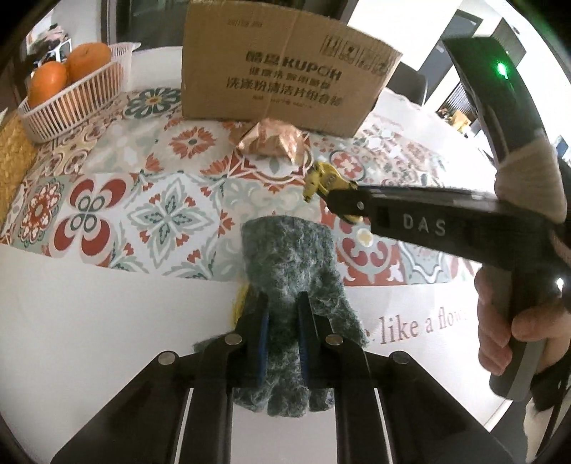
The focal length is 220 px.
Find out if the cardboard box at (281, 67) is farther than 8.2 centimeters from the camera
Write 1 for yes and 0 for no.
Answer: 1
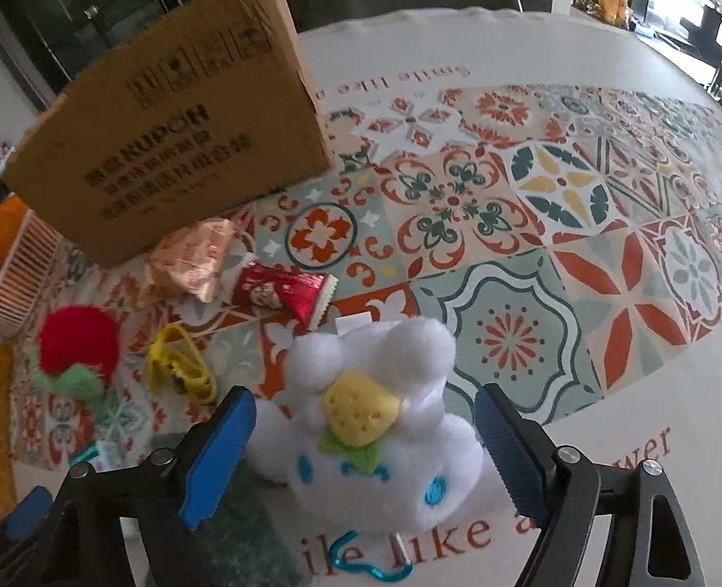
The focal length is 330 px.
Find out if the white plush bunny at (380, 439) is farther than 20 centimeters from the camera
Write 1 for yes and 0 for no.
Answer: 0
